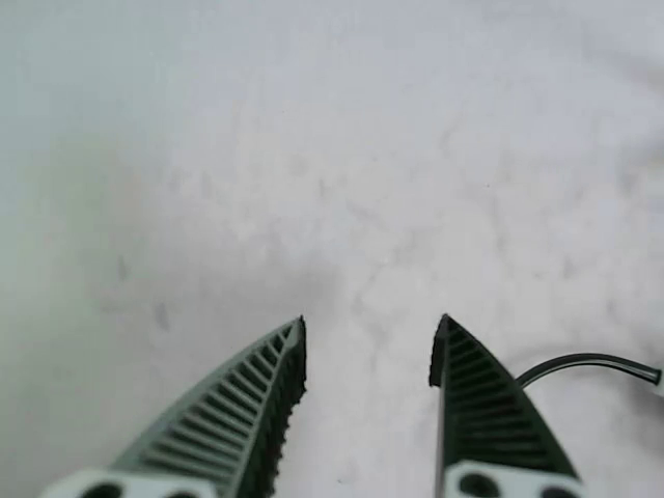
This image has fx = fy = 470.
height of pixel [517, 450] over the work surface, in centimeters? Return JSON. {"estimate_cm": 8.8}
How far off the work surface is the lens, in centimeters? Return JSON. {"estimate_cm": 18.5}
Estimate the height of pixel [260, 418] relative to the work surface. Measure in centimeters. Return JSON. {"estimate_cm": 8.8}
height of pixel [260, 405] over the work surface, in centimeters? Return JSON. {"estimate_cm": 8.5}
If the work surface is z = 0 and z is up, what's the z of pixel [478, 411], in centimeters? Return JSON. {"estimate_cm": 7.9}
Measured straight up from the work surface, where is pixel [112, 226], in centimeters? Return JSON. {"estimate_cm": 0.0}
